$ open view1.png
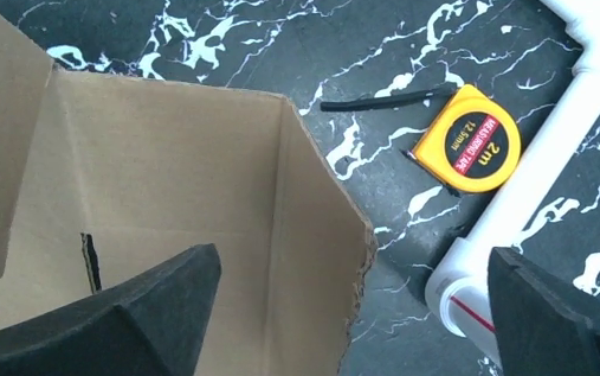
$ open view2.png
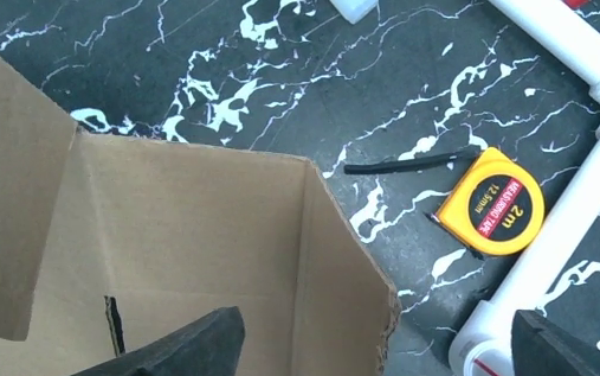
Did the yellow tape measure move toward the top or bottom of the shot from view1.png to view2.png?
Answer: bottom
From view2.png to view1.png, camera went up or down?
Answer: down
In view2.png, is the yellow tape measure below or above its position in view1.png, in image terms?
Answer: below
